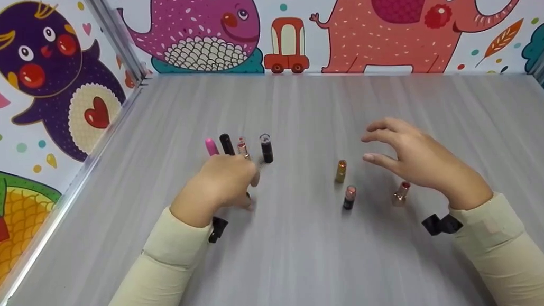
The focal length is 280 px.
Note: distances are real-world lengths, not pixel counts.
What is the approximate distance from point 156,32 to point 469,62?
908 mm

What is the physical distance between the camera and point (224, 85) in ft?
2.632

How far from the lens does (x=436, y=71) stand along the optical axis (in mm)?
778

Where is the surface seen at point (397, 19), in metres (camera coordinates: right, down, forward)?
(0.327, -0.349, 0.678)

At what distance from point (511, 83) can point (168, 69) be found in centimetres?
101.3

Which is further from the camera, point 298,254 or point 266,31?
point 266,31

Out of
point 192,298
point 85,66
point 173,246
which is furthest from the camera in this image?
point 85,66

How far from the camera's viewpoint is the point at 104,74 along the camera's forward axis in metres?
0.789

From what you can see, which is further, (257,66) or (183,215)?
(257,66)

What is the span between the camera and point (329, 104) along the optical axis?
70.8 cm

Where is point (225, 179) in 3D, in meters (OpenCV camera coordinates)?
(-0.065, 0.037, 0.396)

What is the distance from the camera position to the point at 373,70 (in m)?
0.804

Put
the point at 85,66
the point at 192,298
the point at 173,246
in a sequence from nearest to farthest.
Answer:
the point at 173,246
the point at 192,298
the point at 85,66

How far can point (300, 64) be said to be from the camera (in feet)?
2.702

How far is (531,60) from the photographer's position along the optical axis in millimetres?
716

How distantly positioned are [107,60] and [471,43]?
1.014 meters

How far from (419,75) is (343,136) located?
34.6 centimetres

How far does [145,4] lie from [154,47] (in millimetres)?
128

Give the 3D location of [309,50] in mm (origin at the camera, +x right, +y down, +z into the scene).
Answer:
(110, -300, 787)

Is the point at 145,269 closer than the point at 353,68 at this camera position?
Yes

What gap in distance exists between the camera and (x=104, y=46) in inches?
30.94

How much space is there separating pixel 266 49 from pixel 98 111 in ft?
1.591

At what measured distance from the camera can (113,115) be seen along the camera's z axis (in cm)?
83.4
